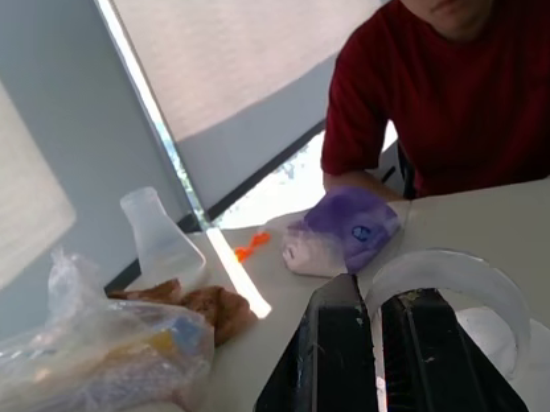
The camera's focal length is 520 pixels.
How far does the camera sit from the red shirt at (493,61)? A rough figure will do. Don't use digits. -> eighty-one centimetres
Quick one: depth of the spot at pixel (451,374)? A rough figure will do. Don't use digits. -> six centimetres
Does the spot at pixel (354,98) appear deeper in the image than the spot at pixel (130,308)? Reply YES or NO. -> YES
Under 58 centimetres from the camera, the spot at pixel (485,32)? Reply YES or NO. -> NO
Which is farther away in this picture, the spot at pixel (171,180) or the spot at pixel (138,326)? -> the spot at pixel (171,180)
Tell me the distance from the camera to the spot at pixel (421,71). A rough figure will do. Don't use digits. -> eighty-eight centimetres
